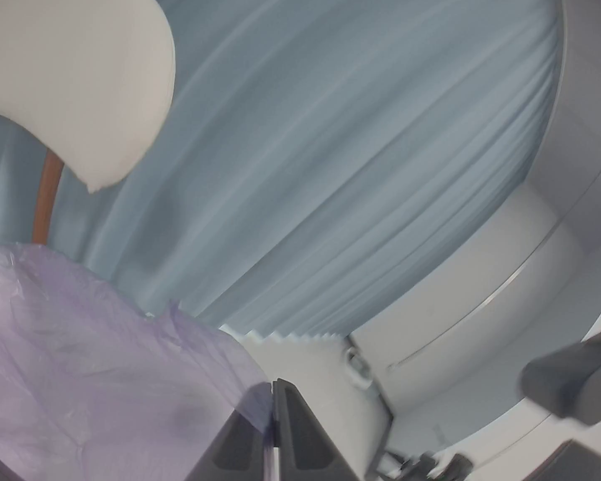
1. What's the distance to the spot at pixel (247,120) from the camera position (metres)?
about 0.35 m
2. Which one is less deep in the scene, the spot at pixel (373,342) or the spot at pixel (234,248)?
the spot at pixel (234,248)
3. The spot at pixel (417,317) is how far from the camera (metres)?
about 2.01 m
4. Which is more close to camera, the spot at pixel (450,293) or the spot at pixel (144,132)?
the spot at pixel (144,132)
